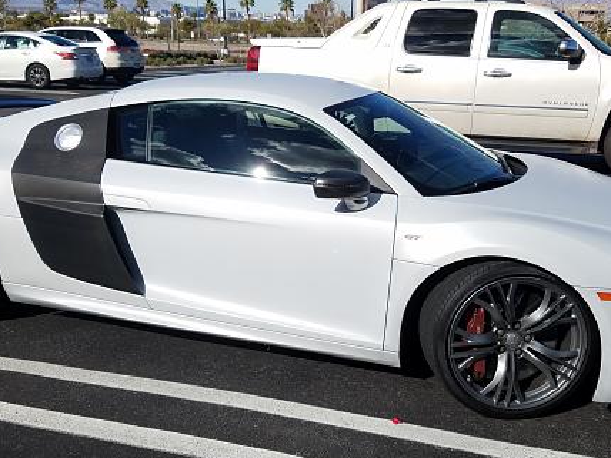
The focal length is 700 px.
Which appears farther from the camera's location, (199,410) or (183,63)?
(183,63)

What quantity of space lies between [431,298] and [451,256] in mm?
213

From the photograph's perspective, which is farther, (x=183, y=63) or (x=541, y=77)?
(x=183, y=63)

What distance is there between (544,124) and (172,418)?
5753 millimetres

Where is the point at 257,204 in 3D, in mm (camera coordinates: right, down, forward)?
(-213, -109, 3122)

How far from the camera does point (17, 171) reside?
3.56 m

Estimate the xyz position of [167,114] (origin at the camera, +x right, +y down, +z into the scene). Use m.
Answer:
(-0.68, -0.57, 3.46)

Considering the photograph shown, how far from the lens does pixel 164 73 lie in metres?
28.0

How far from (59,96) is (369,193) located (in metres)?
14.0

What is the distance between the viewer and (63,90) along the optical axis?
17789 millimetres

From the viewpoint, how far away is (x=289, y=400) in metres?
3.14

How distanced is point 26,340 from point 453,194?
2331 millimetres

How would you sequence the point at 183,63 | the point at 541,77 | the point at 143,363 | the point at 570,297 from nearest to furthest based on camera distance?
the point at 570,297 < the point at 143,363 < the point at 541,77 < the point at 183,63

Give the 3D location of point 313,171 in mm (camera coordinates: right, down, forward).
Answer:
(36, -262, 3195)

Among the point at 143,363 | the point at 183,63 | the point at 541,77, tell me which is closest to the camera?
the point at 143,363

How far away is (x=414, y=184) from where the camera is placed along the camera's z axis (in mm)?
3119

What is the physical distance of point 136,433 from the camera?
2.88 meters

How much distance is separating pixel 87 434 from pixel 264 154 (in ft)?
4.73

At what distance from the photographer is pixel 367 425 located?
2.94 m

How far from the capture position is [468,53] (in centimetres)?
751

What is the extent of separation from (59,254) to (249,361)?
3.58 ft

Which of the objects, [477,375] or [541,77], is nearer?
[477,375]

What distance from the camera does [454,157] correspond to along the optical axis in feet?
11.7
